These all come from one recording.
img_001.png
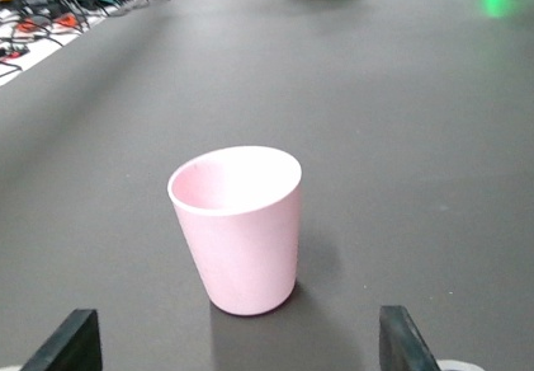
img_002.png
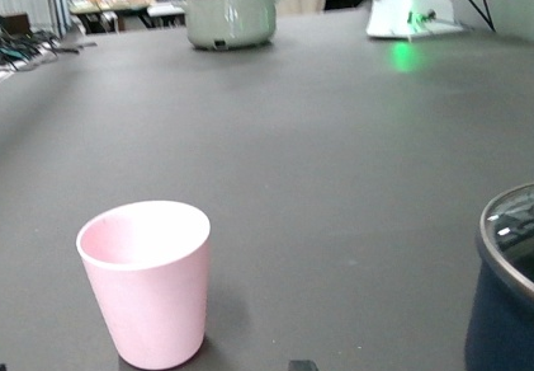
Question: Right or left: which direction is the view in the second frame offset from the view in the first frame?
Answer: Right

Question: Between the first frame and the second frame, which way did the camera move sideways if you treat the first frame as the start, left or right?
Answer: Right

